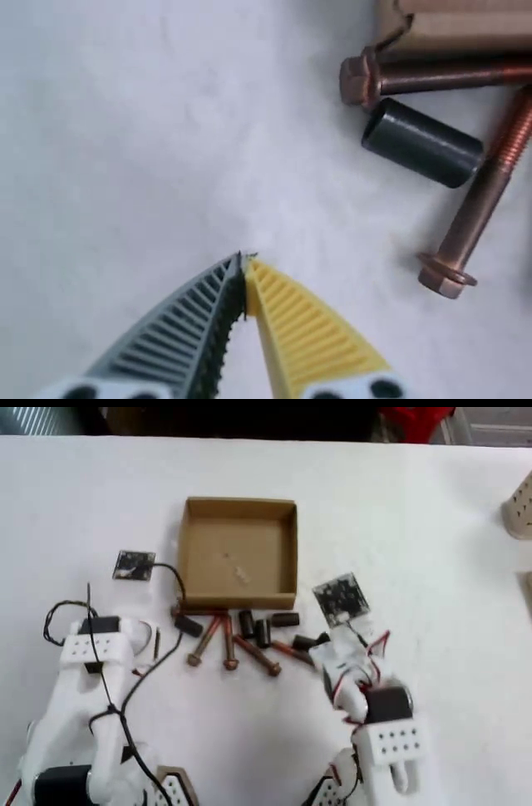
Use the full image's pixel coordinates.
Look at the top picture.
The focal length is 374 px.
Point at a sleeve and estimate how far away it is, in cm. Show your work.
Position in the image: (423, 144)
Edge pixels: (368, 119), (477, 170)
Apparent span = sqrt((477 - 368)^2 + (170 - 119)^2) = 120 px
Actual span ≈ 3.8 cm
Distance from the camera = focal length * actual span / apparent span = 374 * 3.8 / 120 = 11.8 cm
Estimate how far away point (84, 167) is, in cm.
14.5
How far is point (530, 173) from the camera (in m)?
0.137
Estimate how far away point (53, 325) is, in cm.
15.7
